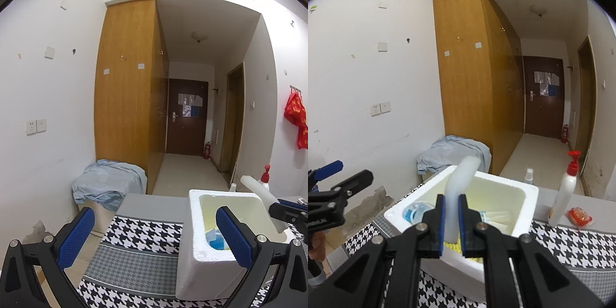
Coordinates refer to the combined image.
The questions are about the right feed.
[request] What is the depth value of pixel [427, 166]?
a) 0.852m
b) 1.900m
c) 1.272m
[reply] c
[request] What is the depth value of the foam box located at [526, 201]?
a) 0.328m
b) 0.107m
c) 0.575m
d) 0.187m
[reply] d
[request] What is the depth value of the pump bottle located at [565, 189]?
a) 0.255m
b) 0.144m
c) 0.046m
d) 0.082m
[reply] a
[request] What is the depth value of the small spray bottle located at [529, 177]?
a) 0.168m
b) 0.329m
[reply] b
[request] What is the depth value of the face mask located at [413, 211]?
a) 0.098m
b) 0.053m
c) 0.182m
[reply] c
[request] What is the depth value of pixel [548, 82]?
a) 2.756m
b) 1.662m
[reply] a
